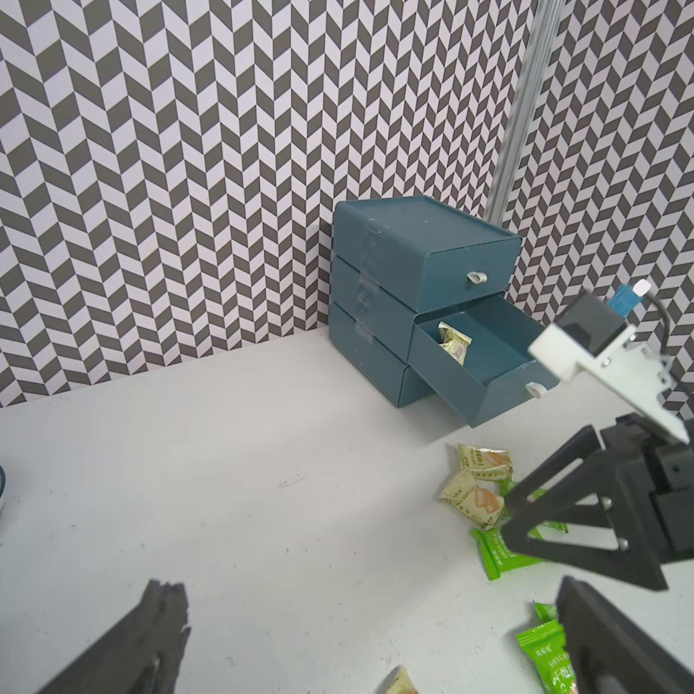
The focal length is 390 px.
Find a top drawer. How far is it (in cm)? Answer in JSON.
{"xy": [429, 251], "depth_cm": 46.6}
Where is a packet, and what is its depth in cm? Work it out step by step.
Position in the image: (487, 461)
Edge pixels: (459, 459), (511, 467)
Span in the image = sqrt((511 - 459)^2 + (467 - 459)^2) = 53 px
True span ≈ 6.6 cm
Depth = focal length * true span / span in the image = 390 * 6.6 / 53 = 48.6 cm
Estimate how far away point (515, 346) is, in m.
0.594
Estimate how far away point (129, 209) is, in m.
0.495
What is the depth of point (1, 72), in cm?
37.6
